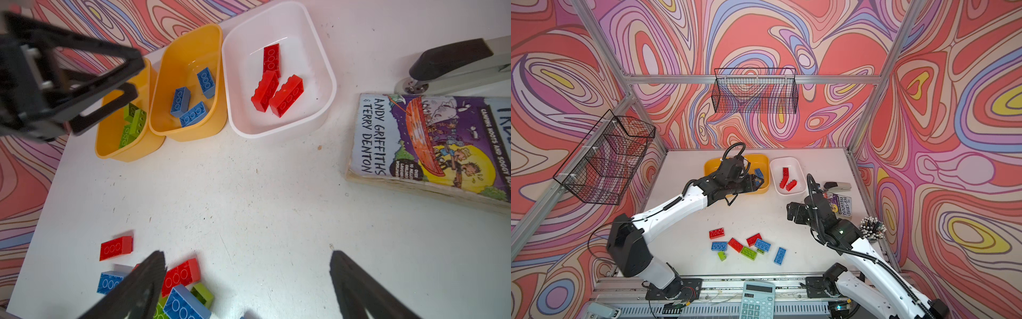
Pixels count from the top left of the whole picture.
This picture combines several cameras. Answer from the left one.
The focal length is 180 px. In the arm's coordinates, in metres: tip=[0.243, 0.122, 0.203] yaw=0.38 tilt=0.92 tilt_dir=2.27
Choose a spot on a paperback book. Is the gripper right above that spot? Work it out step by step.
Paperback book: pixel (431, 144)
Going straight down, the gripper lands at: (295, 245)
Offset right in the image ≈ 0.175 m
Offset up in the image ≈ 0.106 m
Image right, in the arm's axes = (cos(yaw), sin(yaw)) = (cos(0.38), sin(0.38)) = (0.929, 0.371)
Image up, in the arm's axes = (-sin(yaw), cos(yaw)) = (-0.371, 0.929)
Move = offset right × image right + offset up × image up = 0.175 × (0.929, 0.371) + 0.106 × (-0.371, 0.929) = (0.123, 0.163) m
New position = tip + move = (0.243, 0.122) + (0.123, 0.163) = (0.366, 0.285) m
Length of the move = √(0.123² + 0.163²) = 0.204 m
Lined up (within 0.02 m)? 0.204 ≥ 0.02, so no
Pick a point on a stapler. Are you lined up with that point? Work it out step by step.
Stapler: pixel (452, 63)
Going straight down, the gripper lands at: (295, 245)
Offset right in the image ≈ 0.207 m
Offset up in the image ≈ 0.184 m
Image right, in the arm's axes = (cos(yaw), sin(yaw)) = (cos(0.38), sin(0.38)) = (0.929, 0.371)
Image up, in the arm's axes = (-sin(yaw), cos(yaw)) = (-0.371, 0.929)
Move = offset right × image right + offset up × image up = 0.207 × (0.929, 0.371) + 0.184 × (-0.371, 0.929) = (0.124, 0.248) m
New position = tip + move = (0.243, 0.122) + (0.124, 0.248) = (0.367, 0.370) m
Length of the move = √(0.124² + 0.248²) = 0.277 m
Lined up (within 0.02 m)? 0.277 ≥ 0.02, so no
